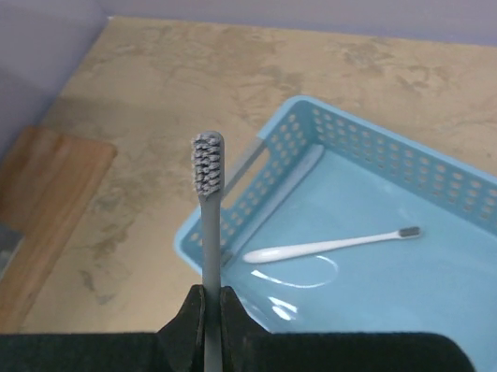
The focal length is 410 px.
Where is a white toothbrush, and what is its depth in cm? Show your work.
Location: (272, 254)
Opposite edges: (243, 258), (420, 233)
Span in pixels = √((420 - 243)² + (258 - 233)²) = 179 px
Actual span ≈ 18.1 cm
Distance from the camera = focal length · actual span / span in pixels = 410 · 18.1 / 179 = 41.5 cm
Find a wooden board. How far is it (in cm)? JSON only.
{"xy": [40, 189], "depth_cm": 62.4}
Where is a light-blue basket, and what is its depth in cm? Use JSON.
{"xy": [495, 282], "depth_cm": 35.6}
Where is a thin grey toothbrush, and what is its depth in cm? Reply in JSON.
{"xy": [209, 142], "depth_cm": 13.2}
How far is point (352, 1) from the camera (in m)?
0.505
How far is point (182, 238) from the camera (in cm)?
40.2
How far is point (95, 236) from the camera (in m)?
0.559
